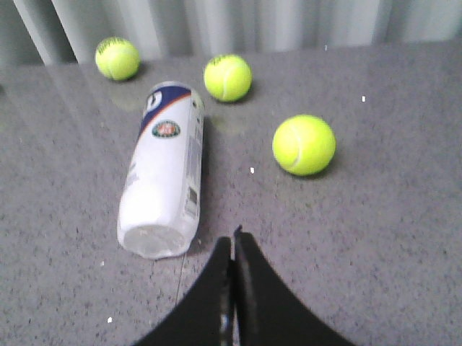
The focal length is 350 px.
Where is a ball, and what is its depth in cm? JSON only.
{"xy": [304, 140], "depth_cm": 36.3}
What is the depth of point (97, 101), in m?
0.556
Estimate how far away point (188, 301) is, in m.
0.077
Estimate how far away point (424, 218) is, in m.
0.347
